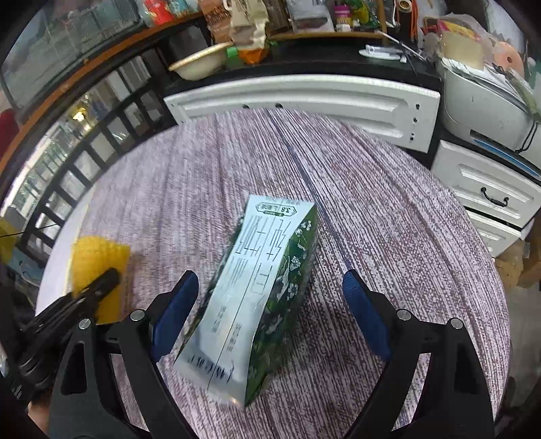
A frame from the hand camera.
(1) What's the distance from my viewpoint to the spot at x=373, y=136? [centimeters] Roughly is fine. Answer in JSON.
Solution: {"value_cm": 21}
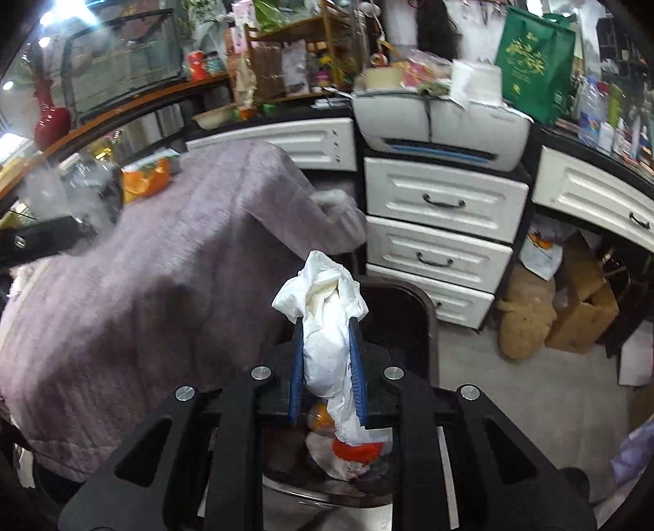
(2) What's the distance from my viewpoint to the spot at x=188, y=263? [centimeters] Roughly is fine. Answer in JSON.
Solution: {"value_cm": 18}
